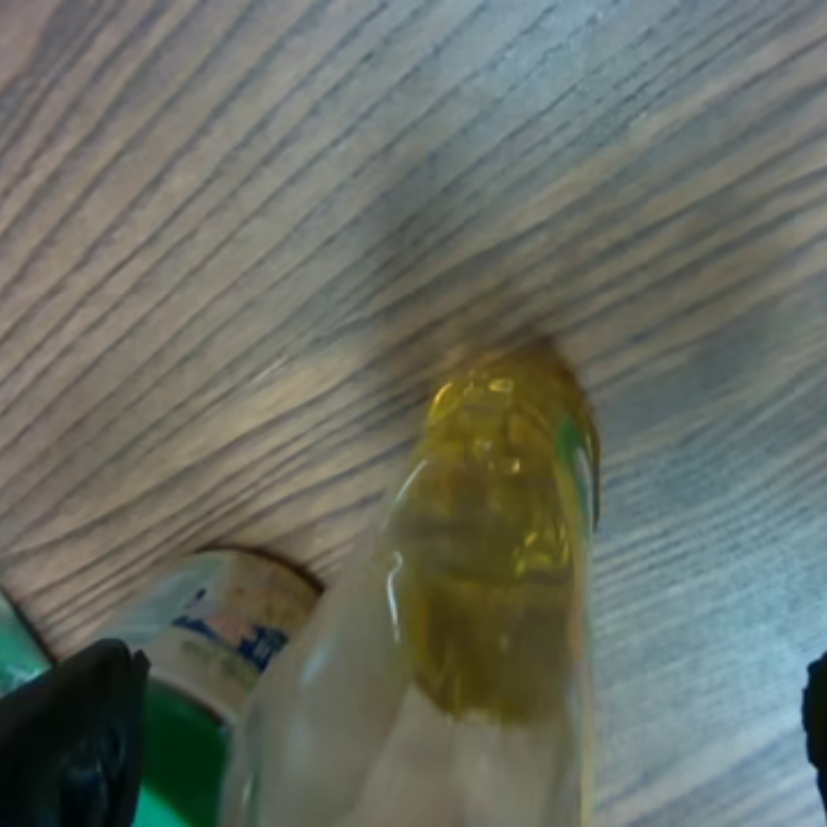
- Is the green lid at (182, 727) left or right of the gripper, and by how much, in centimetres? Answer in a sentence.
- That's 6.6 cm left.
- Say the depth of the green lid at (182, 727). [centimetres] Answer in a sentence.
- That's 15.6 cm.
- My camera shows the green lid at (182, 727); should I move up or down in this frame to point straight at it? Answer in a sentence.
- Move the hand down.
